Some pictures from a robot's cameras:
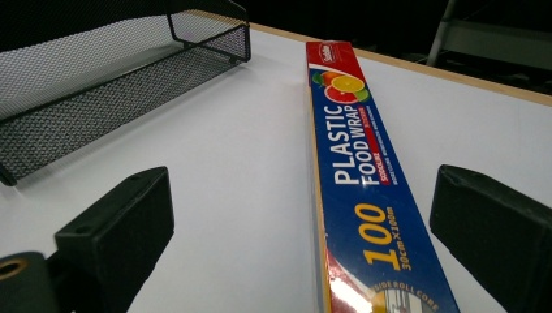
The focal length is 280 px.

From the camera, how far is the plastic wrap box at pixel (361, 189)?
15.9cm
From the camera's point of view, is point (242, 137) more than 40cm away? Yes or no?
no
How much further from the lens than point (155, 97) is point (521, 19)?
98.6cm
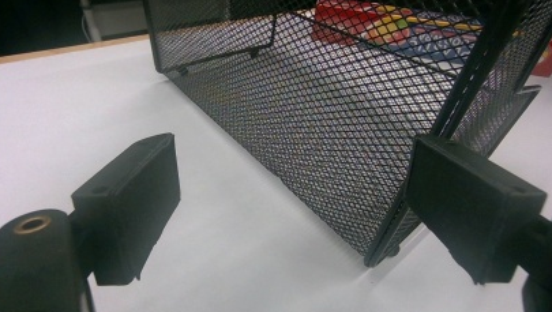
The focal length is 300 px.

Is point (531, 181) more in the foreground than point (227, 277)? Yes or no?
no
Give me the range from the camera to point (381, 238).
15.7cm
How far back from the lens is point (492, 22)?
8.7cm
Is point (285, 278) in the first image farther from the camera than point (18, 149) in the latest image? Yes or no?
no
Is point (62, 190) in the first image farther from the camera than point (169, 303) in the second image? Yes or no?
yes
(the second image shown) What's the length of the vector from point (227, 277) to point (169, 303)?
3.2cm
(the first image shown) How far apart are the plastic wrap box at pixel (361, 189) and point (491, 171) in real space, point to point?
16.5cm
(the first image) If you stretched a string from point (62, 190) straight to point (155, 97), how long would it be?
12.6cm
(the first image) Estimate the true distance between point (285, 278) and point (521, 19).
172.9cm
